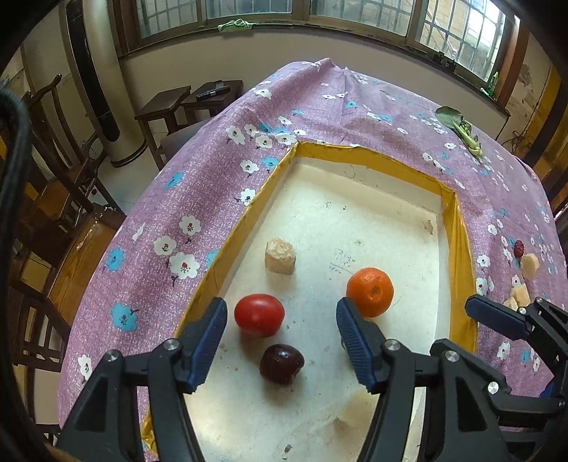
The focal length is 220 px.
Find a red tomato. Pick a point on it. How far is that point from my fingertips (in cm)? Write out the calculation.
Where the fingertips would meet: at (280, 301), depth ≈ 13.1 cm
Red tomato: at (259, 313), depth ≈ 13.0 cm
Ahead = object depth - fingertip depth = 13.0 - 13.1 = -0.1 cm
Right of the fingertips ≈ -1.3 cm
Down from the fingertips ≈ 0.8 cm
Distance = √(ahead² + right² + down²) = √((-0.1)² + (-1.3)² + 0.8²) = 1.5 cm
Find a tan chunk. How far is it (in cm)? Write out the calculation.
Location: (279, 255)
Edges: (277, 272), (283, 240)
Size in pixels = √((283 - 277)² + (272 - 240)²) = 33 px
Physical size ≈ 2.4 cm
Distance = focal length · physical size / size in pixels = 220 · 2.4 / 33 = 16.0 cm
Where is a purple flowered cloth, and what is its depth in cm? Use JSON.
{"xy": [151, 270], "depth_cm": 15.0}
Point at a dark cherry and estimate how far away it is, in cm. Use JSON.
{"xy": [283, 361], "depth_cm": 11.9}
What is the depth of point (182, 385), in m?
0.06
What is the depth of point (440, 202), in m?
0.19
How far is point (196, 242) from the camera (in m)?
0.18
